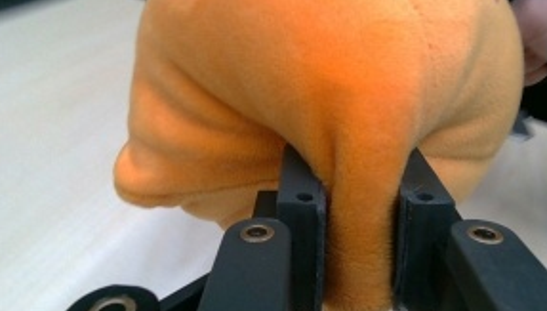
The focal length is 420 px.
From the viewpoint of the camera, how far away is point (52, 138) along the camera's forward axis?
0.332 meters

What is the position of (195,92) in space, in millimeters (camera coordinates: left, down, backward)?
(17, -14, -93)

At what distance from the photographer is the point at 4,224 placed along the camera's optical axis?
26.7cm

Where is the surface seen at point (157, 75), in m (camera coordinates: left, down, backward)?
(0.025, -0.018, -0.094)

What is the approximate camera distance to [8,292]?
9.18 inches

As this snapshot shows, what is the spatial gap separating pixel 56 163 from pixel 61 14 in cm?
27.1

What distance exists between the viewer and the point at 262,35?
77 millimetres

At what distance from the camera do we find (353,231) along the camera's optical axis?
8.1cm

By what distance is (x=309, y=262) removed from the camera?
0.079m

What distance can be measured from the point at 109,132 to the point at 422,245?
31.1cm

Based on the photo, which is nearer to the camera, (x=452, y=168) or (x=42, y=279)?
(x=452, y=168)

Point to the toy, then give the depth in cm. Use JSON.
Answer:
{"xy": [328, 54], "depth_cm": 7.2}

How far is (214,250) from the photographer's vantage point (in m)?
0.260

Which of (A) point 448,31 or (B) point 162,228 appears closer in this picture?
(A) point 448,31

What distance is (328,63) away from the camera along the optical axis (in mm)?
72

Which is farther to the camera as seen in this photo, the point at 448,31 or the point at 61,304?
the point at 61,304

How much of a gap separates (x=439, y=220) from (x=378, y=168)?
15 millimetres

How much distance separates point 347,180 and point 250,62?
2.9 centimetres
